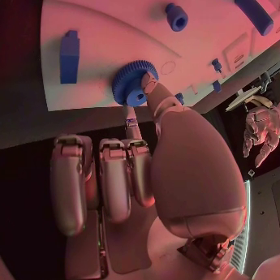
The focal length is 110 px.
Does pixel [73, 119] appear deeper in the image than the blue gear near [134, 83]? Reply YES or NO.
YES.
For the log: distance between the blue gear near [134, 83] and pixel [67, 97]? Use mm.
81 millimeters.
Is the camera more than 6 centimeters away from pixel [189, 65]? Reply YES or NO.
YES.
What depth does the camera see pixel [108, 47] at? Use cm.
8 centimeters.
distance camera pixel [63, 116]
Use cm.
14 centimeters.
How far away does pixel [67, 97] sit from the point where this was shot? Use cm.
11 centimeters.
